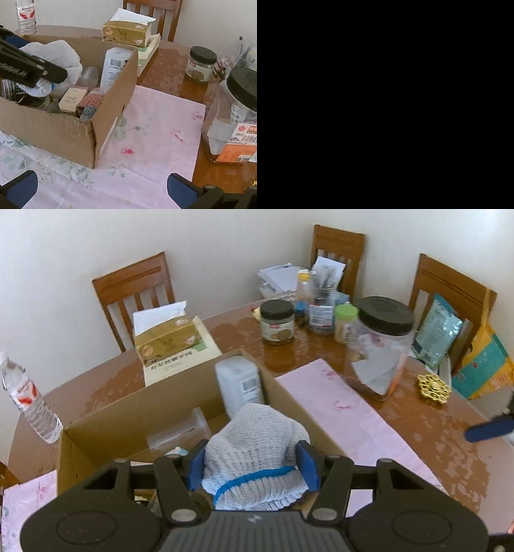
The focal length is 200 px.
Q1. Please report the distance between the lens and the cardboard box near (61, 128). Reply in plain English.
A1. It's roughly 0.246 m from the lens.

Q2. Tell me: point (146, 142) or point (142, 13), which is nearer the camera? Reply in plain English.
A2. Point (146, 142), it seems.

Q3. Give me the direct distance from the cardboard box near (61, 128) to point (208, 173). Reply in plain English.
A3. The distance is about 0.244 m.

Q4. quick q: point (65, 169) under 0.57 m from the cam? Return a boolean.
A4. True

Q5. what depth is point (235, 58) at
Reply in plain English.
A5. About 0.435 m from the camera.

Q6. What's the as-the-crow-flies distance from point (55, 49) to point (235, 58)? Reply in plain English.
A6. It comes to 0.408 m.

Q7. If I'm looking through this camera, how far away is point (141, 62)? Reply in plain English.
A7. Close to 0.517 m.

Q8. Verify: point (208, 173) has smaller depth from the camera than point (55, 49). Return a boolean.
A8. False

